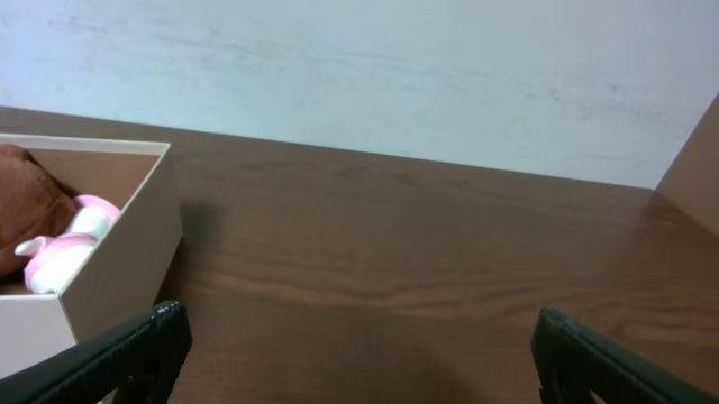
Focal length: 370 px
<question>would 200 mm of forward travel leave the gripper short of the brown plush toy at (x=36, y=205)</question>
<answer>no</answer>
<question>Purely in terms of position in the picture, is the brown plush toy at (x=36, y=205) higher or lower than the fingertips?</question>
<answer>higher</answer>
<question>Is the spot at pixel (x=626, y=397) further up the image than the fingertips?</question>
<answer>no</answer>
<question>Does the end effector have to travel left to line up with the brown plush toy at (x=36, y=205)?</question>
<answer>yes</answer>
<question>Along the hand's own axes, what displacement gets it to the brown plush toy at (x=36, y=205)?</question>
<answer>left: 240 mm / down: 45 mm / forward: 170 mm</answer>
